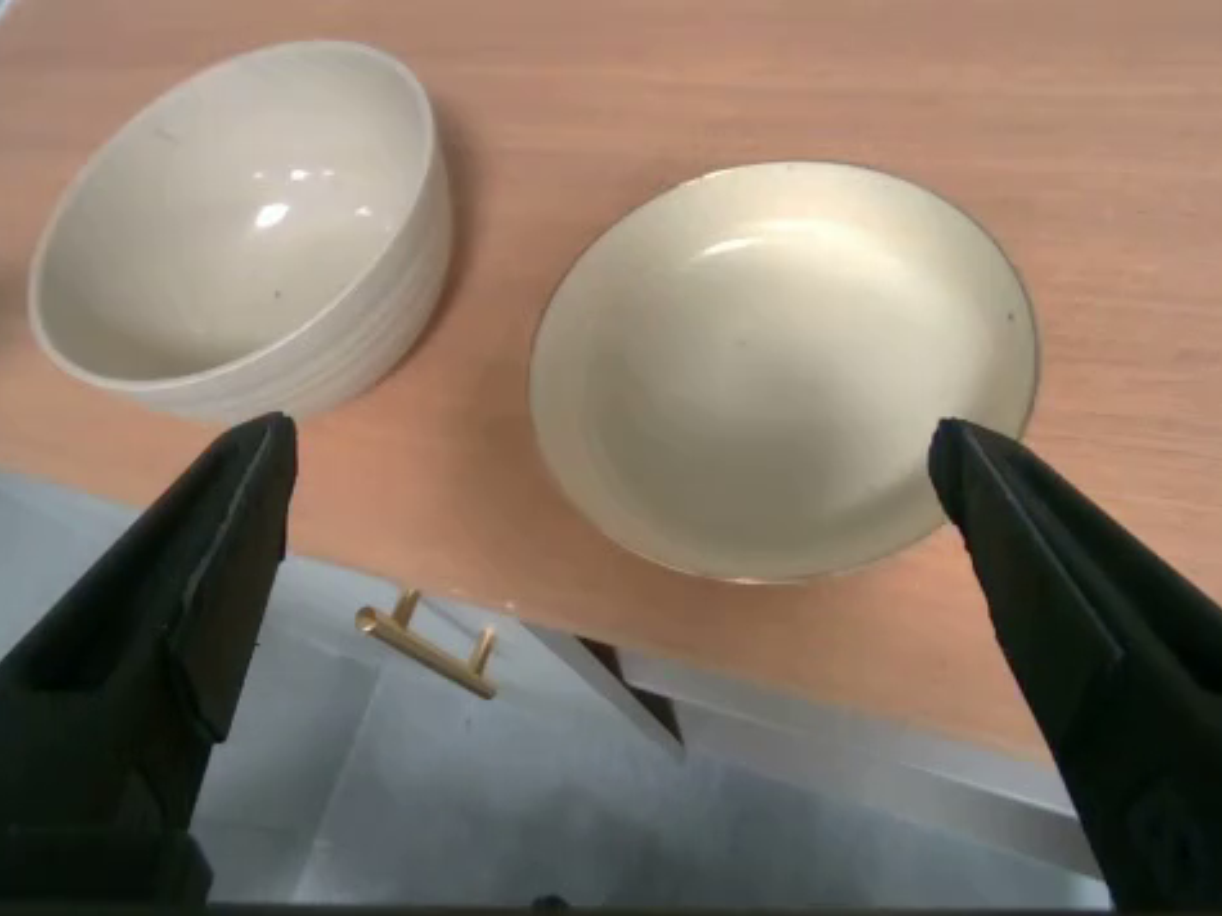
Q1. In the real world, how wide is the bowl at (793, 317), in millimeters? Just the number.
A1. 168

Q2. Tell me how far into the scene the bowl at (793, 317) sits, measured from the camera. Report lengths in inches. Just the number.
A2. 12.0

